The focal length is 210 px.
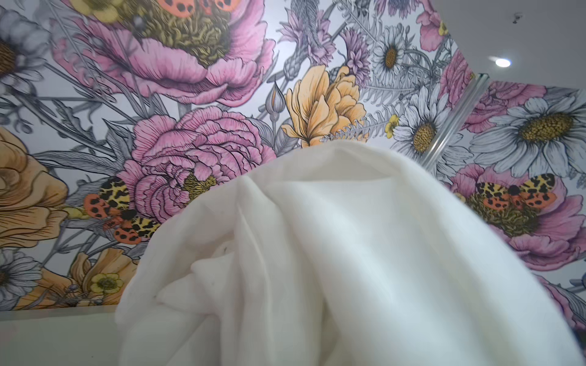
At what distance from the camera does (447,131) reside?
29.42 inches

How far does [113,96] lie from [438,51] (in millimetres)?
818

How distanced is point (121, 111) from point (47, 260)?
315mm

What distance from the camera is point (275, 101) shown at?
0.46 metres

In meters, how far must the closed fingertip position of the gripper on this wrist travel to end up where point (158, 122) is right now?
0.40

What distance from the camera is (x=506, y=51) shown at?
0.58m

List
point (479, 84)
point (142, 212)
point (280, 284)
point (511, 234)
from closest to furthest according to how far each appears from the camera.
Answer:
point (280, 284) → point (142, 212) → point (511, 234) → point (479, 84)

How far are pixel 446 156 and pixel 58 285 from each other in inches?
44.76

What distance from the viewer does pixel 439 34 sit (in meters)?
0.59

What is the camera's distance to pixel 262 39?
0.40 meters

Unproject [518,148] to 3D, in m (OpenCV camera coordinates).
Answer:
(0.687, -0.075, 0.606)

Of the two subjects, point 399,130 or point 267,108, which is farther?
point 399,130

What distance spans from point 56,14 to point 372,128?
675mm

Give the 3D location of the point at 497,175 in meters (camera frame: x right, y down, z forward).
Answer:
(0.650, -0.003, 0.629)

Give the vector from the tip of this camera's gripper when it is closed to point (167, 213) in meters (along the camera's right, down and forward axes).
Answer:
(-0.263, 0.027, 0.366)

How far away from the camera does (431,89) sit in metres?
0.66

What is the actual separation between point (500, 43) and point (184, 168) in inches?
34.47

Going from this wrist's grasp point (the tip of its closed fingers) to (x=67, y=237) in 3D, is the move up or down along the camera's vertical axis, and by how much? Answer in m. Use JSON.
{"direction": "down", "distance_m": 0.060}

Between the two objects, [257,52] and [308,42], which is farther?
[308,42]

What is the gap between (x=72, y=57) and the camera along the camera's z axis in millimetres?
302

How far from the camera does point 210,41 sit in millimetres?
367

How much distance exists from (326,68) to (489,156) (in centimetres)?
60.5

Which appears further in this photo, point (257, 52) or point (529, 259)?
point (529, 259)

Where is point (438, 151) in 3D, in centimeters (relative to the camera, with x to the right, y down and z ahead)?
(56.7, -8.7, 76.1)

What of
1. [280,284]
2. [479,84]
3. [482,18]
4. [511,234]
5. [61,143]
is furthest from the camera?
[479,84]

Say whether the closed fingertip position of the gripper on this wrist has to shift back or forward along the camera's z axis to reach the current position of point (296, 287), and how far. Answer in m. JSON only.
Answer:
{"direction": "back", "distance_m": 0.020}

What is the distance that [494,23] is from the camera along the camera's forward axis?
521 millimetres
